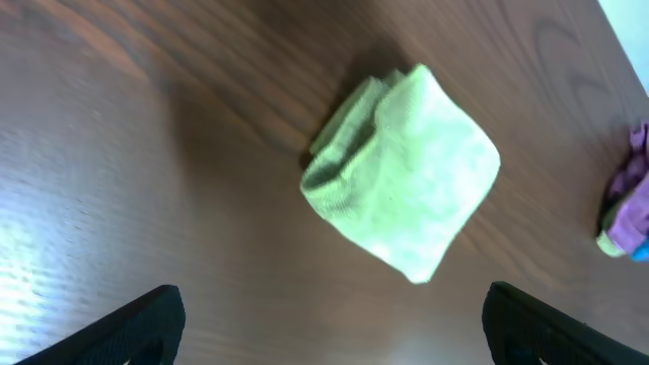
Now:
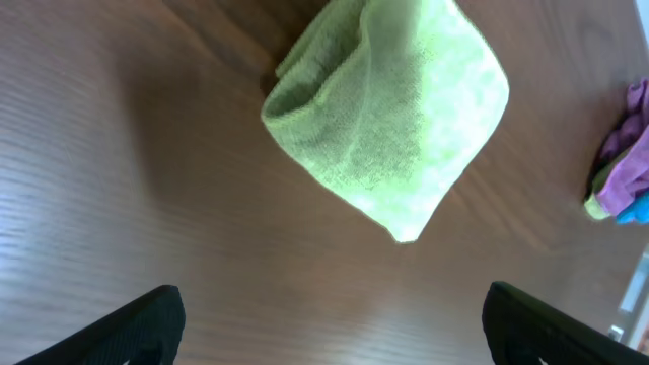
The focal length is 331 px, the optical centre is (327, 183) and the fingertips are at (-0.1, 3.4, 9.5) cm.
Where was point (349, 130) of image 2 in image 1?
[368, 196]
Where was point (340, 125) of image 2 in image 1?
[360, 193]
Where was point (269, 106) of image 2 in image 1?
[306, 181]
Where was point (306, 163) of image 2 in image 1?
[335, 223]
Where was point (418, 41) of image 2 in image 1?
[420, 126]
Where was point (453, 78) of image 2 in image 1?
[450, 150]
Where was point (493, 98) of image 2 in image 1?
[485, 164]
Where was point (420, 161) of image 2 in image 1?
[427, 217]
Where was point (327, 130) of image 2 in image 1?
[350, 197]
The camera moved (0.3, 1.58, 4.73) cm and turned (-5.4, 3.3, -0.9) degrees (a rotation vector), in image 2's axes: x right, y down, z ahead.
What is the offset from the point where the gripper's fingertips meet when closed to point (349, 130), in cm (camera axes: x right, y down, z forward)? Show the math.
Same point in image 1: (368, 196)
Lens distortion: small
Corrected for the turn = (368, 196) rotated by (5.4, -3.3, 0.9) degrees = (349, 165)
Disparity in y = 165 − 130 = 35 px
Pixels from centre = 165 − 183 = -18 px
Depth = (focal length × move down − pixels from centre × move ahead) / disparity = (331 × 1.58 − (-18) × 4.73) / 35 = (522.98 − (-85.14)) / 35 = 608.12 / 35 = 17.4 cm
Right of the camera = (x − centre x) × depth / focal length = (349 − 327) × 17.4 / 331 = 1.2 cm
Down from the camera = (y − centre y) × depth / focal length = (130 − 183) × 17.4 / 331 = -2.8 cm
Offset = (right, down, depth) − fingertips = (1.2, -2.8, 17.4) − (-0.1, 3.4, 9.5) = (1.3, -6.2, 7.9) cm
Would closing now pinch that exact spot? no
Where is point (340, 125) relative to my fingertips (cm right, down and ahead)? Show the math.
Same point in image 1: (360, 193)
Lens distortion: small
Corrected for the turn = (360, 193) rotated by (5.4, -3.3, 0.9) degrees = (341, 162)
Disparity in y = 162 − 125 = 37 px
Pixels from centre = 162 − 183 = -21 px
Depth = (focal length × move down − pixels from centre × move ahead) / disparity = (331 × 1.58 − (-21) × 4.73) / 37 = (522.98 − (-99.33)) / 37 = 622.31 / 37 = 16.8 cm
Right of the camera = (x − centre x) × depth / focal length = (340 − 327) × 16.8 / 331 = 0.7 cm
Down from the camera = (y − centre y) × depth / focal length = (125 − 183) × 16.8 / 331 = -2.9 cm
Offset = (right, down, depth) − fingertips = (0.7, -2.9, 16.8) − (-0.1, 3.4, 9.5) = (0.8, -6.3, 7.3) cm
Would closing now pinch that exact spot? no
